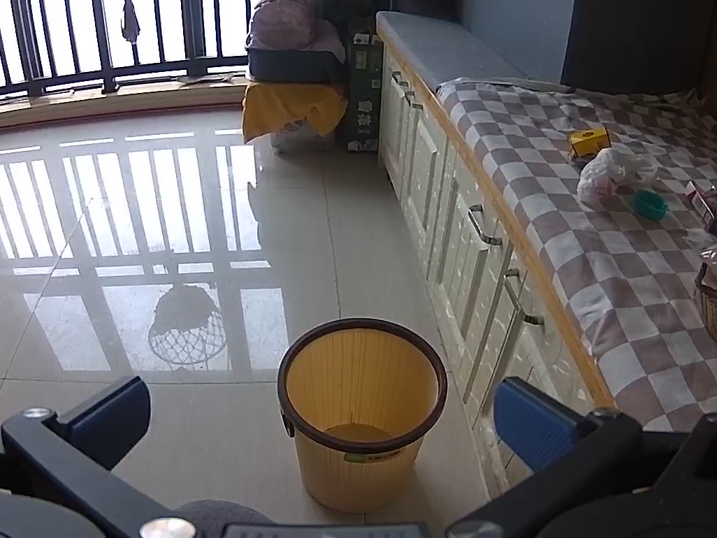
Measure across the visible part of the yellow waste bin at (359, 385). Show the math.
Actual size ≈ 22.6 cm
Opposite edges: (278, 373), (420, 444)
Size in the image = √((420 - 278)² + (444 - 373)²) = 159 px
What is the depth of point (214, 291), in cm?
129.0
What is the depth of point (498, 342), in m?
0.757
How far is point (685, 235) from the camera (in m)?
0.535
